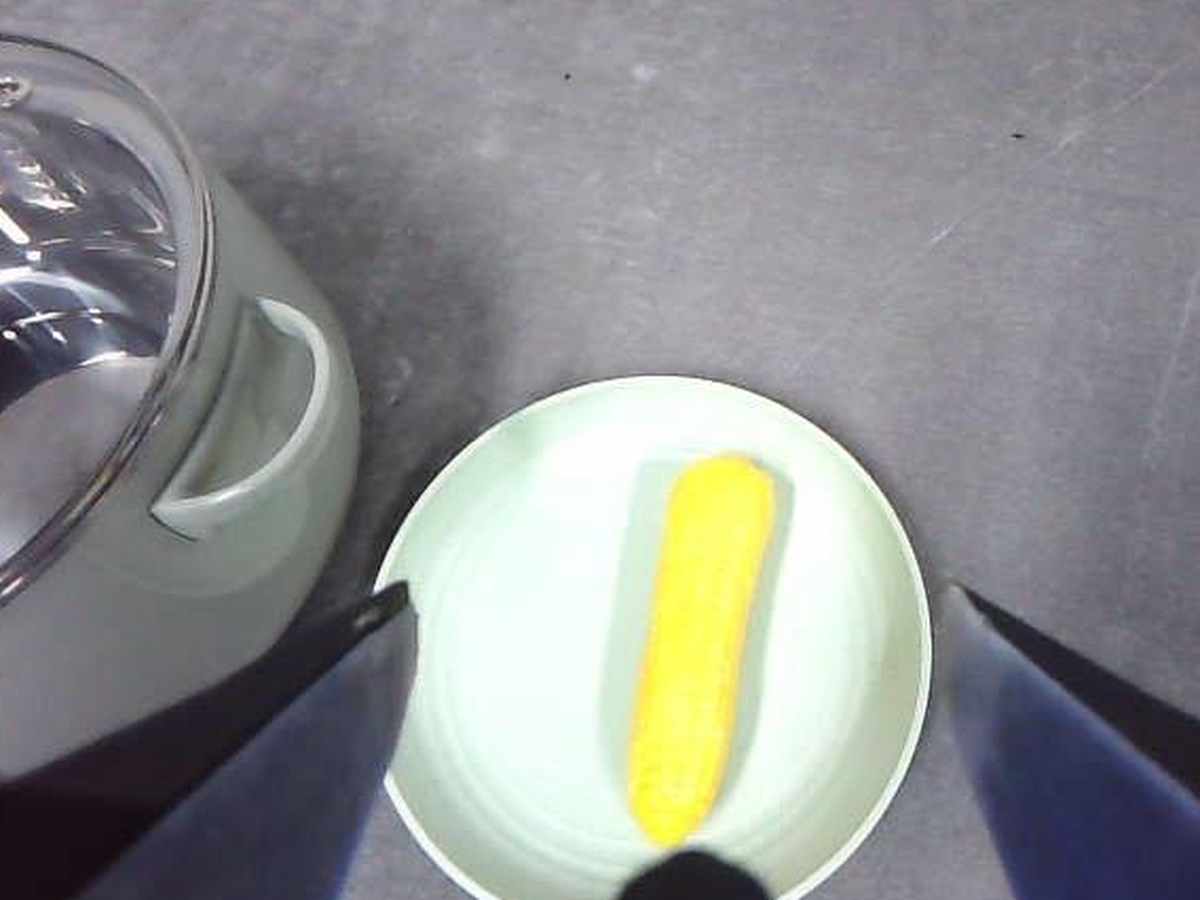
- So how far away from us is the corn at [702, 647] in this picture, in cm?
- around 31.7 centimeters
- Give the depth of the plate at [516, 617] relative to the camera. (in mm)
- around 363 millimeters
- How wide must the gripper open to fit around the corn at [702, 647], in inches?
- around 1.2 inches
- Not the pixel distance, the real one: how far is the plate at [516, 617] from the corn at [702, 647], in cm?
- around 8.3 centimeters
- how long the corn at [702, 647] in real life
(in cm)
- around 13.3 centimeters
